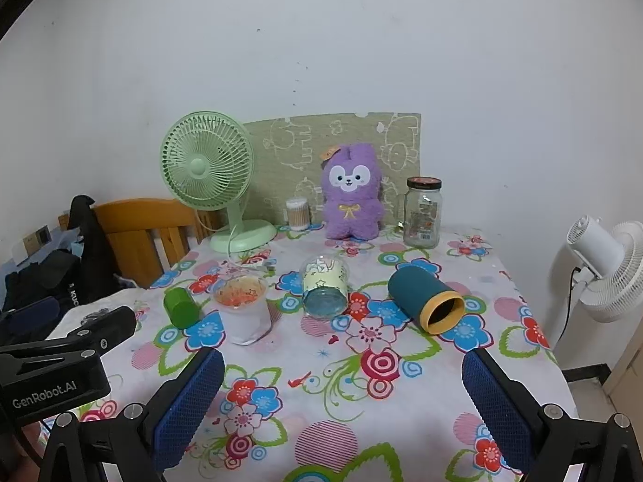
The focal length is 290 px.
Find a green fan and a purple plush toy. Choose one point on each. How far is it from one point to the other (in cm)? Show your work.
Green fan: pixel (206, 149), depth ~ 48.0 cm
Purple plush toy: pixel (351, 176), depth ~ 60.7 cm
Offset in the image plane ~ 28.7 cm
Depth offset = 60.7 - 48.0 = 12.7 cm
Distance = sqrt(offset in the image plane**2 + depth offset**2) = sqrt(28.7**2 + 12.7**2) = 31.4 cm
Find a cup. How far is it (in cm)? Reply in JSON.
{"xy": [245, 315], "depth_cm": 33.6}
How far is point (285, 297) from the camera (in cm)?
45.7
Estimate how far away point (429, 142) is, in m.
0.617
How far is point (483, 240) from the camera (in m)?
0.618
